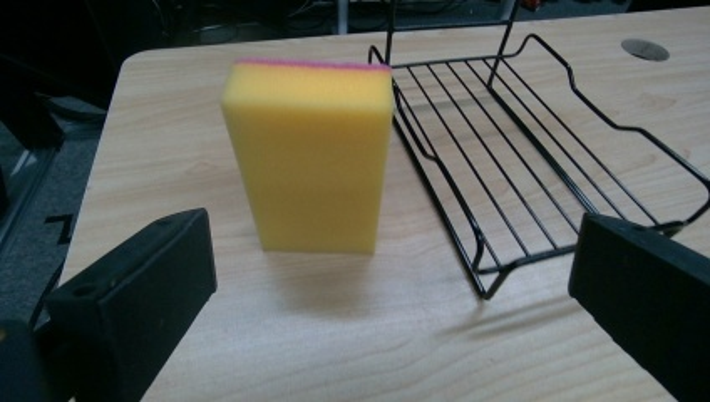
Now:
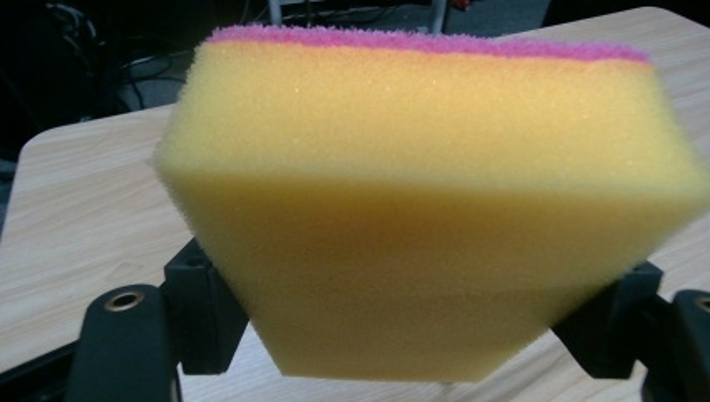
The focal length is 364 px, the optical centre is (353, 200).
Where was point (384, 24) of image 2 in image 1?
[448, 16]
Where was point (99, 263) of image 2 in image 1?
[181, 159]
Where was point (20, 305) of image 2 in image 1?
[117, 181]
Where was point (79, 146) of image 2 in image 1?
[169, 67]
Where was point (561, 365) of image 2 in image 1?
hidden
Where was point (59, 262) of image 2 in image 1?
[148, 153]
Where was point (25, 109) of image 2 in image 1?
[109, 58]
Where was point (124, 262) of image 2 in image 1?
[202, 161]
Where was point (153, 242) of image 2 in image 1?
[227, 149]
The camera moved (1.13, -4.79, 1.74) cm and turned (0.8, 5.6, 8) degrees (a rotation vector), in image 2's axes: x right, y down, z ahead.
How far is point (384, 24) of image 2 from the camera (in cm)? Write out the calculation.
In image 1: (448, 16)
Lens distortion: small
Without the rotation = (448, 16) rotated by (-0.8, -5.6, -8) degrees = (385, 17)
Shift in y = 17 - 24 = -7 px, too small to triangulate
Depth by eye: about 199.8 cm
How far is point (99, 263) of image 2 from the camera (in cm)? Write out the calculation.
In image 1: (181, 159)
Lens distortion: small
Without the rotation = (181, 159) rotated by (-0.8, -5.6, -8) degrees = (132, 190)
Shift in y = 190 - 263 = -73 px
Pixels from centre = 190 - 200 = -10 px
Depth = (focal length * move down - pixels from centre * move ahead) / shift = (364 * (-4.79) - (-10) * 1.74) / (-73) = (-1743.56 - (-17.4)) / (-73) = -1726.16 / (-73) = 23.6 cm
